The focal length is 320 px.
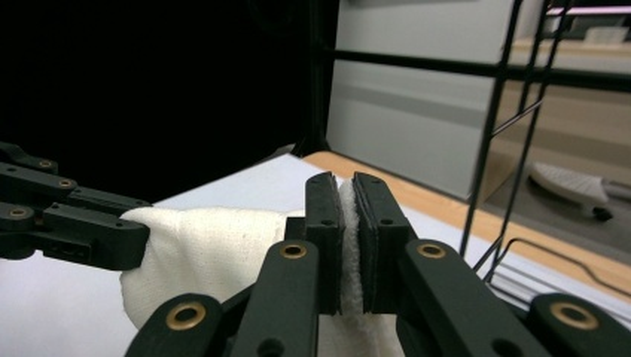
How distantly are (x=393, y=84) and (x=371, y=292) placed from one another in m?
1.58

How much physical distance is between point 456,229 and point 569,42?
1183 mm

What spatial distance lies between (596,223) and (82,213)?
1861mm

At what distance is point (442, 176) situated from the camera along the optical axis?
4.943 feet

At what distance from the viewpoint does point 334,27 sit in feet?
4.87

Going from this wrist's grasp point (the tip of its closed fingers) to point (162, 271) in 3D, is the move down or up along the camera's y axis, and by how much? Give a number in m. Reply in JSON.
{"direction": "down", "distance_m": 0.033}

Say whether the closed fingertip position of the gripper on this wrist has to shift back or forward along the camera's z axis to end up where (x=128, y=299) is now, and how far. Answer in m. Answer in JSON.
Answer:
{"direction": "forward", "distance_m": 0.030}

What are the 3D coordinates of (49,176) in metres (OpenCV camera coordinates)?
(-0.131, -0.001, 0.159)

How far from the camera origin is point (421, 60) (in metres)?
1.11

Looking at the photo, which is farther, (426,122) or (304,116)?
(304,116)

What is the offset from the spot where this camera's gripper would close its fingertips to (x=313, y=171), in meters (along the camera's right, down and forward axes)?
(-0.012, -0.018, 0.458)

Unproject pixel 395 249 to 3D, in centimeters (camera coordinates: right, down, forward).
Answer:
(2.0, 1.7, 7.9)

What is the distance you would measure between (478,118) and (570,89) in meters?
0.30

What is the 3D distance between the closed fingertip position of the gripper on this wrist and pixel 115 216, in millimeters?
103

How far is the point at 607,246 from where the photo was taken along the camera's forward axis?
128.6 cm

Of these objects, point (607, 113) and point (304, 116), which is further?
point (304, 116)

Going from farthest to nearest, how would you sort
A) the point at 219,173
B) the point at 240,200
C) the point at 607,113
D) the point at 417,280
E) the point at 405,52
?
the point at 219,173, the point at 405,52, the point at 607,113, the point at 240,200, the point at 417,280

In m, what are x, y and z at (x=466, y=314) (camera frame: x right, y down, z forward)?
(0.024, 0.022, 0.052)

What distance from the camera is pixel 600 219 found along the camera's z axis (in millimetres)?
1425

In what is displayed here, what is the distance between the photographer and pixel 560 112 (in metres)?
1.16

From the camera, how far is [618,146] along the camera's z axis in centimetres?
107.7

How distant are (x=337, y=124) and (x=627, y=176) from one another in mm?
1261

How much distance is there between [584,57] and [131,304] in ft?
4.42

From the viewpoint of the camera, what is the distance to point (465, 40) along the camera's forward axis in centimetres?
124.9

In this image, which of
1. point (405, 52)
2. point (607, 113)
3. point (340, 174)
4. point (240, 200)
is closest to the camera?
point (240, 200)

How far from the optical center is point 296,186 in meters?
0.53

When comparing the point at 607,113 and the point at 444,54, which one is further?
the point at 444,54
